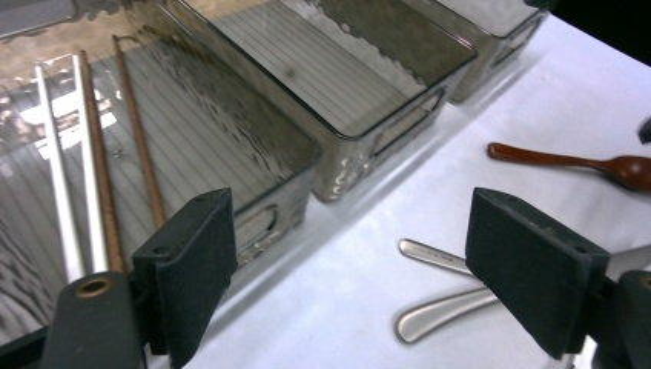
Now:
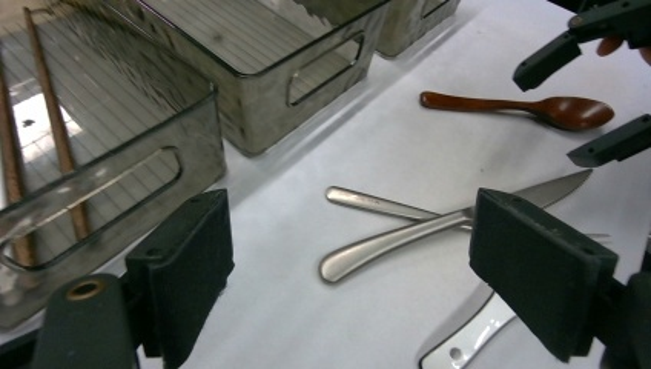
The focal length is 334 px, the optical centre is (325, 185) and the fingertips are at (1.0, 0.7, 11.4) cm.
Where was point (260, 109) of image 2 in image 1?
[348, 165]
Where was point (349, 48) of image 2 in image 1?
[429, 102]
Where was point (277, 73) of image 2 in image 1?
[372, 134]
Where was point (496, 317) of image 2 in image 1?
out of view
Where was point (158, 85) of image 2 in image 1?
[245, 127]
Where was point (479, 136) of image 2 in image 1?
[547, 192]
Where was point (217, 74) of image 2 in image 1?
[315, 130]
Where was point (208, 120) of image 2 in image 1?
[306, 180]
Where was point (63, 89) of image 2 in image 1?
[148, 120]
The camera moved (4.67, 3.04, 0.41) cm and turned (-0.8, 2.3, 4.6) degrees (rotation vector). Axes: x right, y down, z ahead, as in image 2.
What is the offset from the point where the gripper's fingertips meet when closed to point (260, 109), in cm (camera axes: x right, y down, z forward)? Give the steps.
In image 1: (348, 165)
Lens distortion: small
Without the rotation = (348, 165) rotated by (0.8, -2.3, -4.6) degrees = (333, 159)
Parallax in x = 333 - 260 = 73 px
Pixels from centre = 333 - 325 = 8 px
Depth = (focal length · move right - pixels from centre · move ahead) / parallax = (334 · 4.67 - 8 · 0.41) / 73 = (1559.78 - 3.28) / 73 = 1556.5 / 73 = 21.3 cm
Right of the camera = (x - centre x) · depth / focal length = (260 - 325) · 21.3 / 334 = -4.1 cm
Down from the camera = (y - centre y) · depth / focal length = (109 - 185) · 21.3 / 334 = -4.8 cm
Offset = (right, down, depth) - fingertips = (-4.1, -4.8, 21.3) - (1.0, 0.7, 11.4) = (-5.1, -5.5, 9.9) cm
Is that point where the fingertips would close? no
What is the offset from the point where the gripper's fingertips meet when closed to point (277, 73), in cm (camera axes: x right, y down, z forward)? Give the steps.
In image 1: (372, 134)
Lens distortion: small
Without the rotation = (372, 134) rotated by (0.8, -2.3, -4.6) degrees = (354, 126)
Parallax in x = 354 - 277 = 77 px
Pixels from centre = 354 - 325 = 29 px
Depth = (focal length · move right - pixels from centre · move ahead) / parallax = (334 · 4.67 - 29 · 0.41) / 77 = (1559.78 - 11.89) / 77 = 1547.89 / 77 = 20.1 cm
Right of the camera = (x - centre x) · depth / focal length = (277 - 325) · 20.1 / 334 = -2.9 cm
Down from the camera = (y - centre y) · depth / focal length = (73 - 185) · 20.1 / 334 = -6.7 cm
Offset = (right, down, depth) - fingertips = (-2.9, -6.7, 20.1) - (1.0, 0.7, 11.4) = (-3.9, -7.4, 8.7) cm
Is that point where the fingertips would close? no
